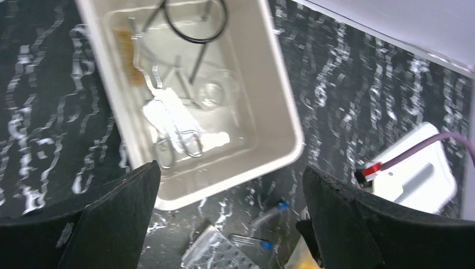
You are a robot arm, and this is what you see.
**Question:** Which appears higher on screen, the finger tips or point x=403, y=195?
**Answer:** In the image, the finger tips appear higher than point x=403, y=195.

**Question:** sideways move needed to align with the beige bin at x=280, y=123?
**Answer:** Approximately 70mm to the right.

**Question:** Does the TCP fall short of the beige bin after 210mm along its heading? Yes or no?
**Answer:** No

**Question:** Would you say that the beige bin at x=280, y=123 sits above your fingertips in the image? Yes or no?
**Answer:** Yes.

